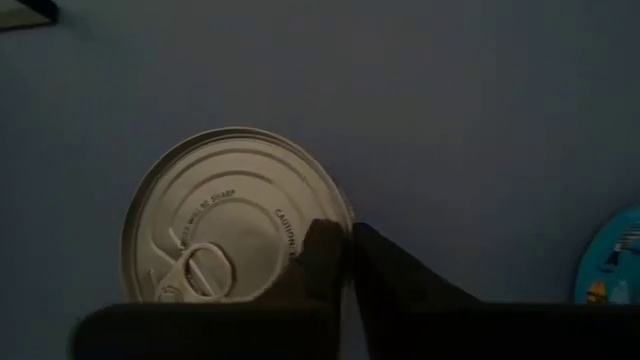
Q1. Estimate the distance from the camera to the pull-tab tin seen at x=235, y=230. Answer in a sentence.
A1. From the look of it, the pull-tab tin seen at x=235, y=230 is 4.4in from the camera.

Q2. the point at x=226, y=27 or the point at x=408, y=240 nearer to camera
Answer in a sentence.
A2. In this photo, of the point at x=226, y=27 and the point at x=408, y=240, the one closer to the camera is the point at x=408, y=240.

Q3. Depth estimate for the point at x=538, y=186, please. Answer in a sentence.
A3. The point at x=538, y=186 sits 4.9in from the camera.

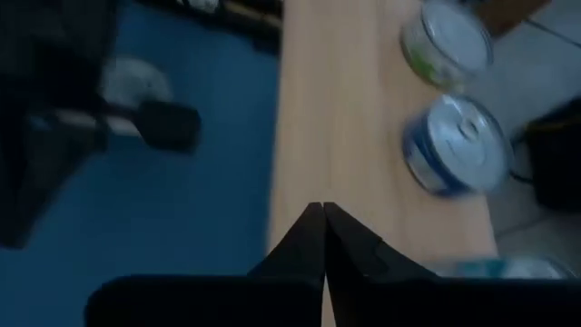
Q4. Estimate the distance from the camera to the point at x=177, y=63. Answer in a sentence.
A4. From the look of it, the point at x=177, y=63 is 14.4in from the camera.

Q5. the point at x=41, y=290 or the point at x=194, y=65 nearer to camera
Answer in a sentence.
A5. In this photo, of the point at x=41, y=290 and the point at x=194, y=65, the one closer to the camera is the point at x=41, y=290.

Q6. Depth estimate for the point at x=65, y=178, please. Answer in a sentence.
A6. The point at x=65, y=178 sits 7.5in from the camera.

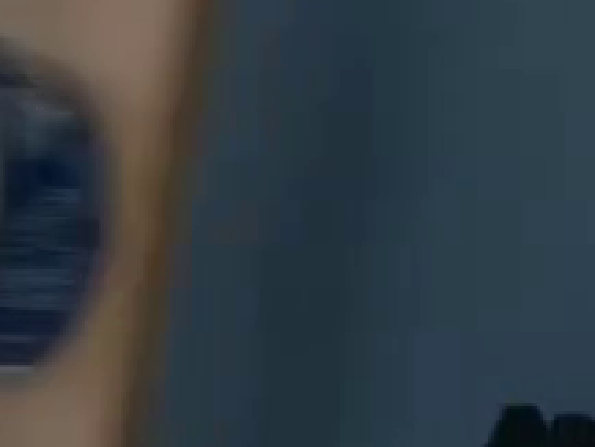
Q7. Estimate the distance from the camera to the point at x=215, y=283. Answer in a sentence.
A7. From the look of it, the point at x=215, y=283 is 15.1in from the camera.

Q8. the point at x=522, y=165 or the point at x=97, y=286 nearer to camera
Answer in a sentence.
A8. In this photo, of the point at x=522, y=165 and the point at x=97, y=286, the one closer to the camera is the point at x=97, y=286.

Q9. Depth estimate for the point at x=64, y=407, please. Answer in a sentence.
A9. The point at x=64, y=407 sits 8.5in from the camera.

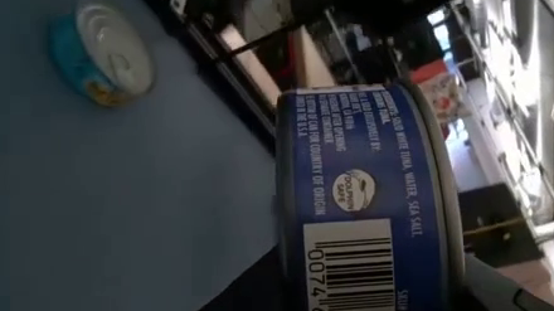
Q10. Estimate the distance from the camera to the point at x=239, y=81. Answer in a sentence.
A10. From the look of it, the point at x=239, y=81 is 23.8in from the camera.

Q11. the point at x=470, y=181 or the point at x=374, y=106 nearer to camera
Answer in a sentence.
A11. In this photo, of the point at x=470, y=181 and the point at x=374, y=106, the one closer to the camera is the point at x=374, y=106.

Q12. Depth estimate for the point at x=156, y=276, please. Answer in a sentence.
A12. The point at x=156, y=276 sits 13.7in from the camera.

